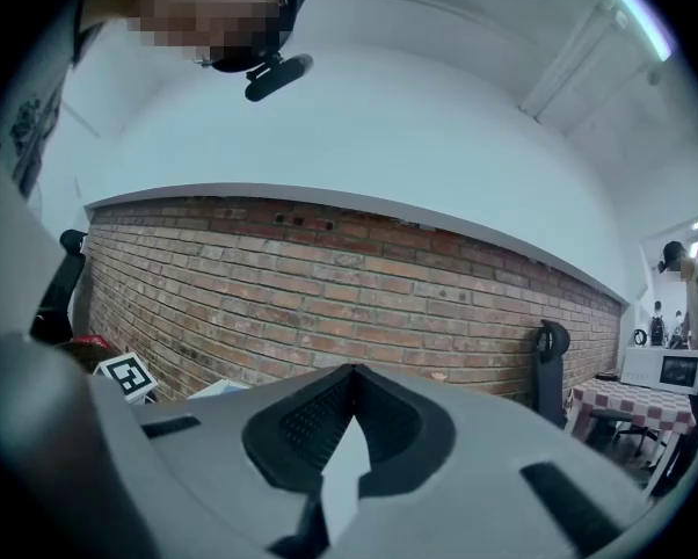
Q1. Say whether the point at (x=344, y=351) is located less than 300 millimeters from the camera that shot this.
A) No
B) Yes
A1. A) No

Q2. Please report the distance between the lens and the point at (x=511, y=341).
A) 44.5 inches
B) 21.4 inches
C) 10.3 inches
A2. B) 21.4 inches

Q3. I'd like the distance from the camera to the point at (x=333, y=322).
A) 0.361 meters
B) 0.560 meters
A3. B) 0.560 meters

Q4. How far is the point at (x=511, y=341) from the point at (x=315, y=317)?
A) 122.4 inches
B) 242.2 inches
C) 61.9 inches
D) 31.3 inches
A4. D) 31.3 inches

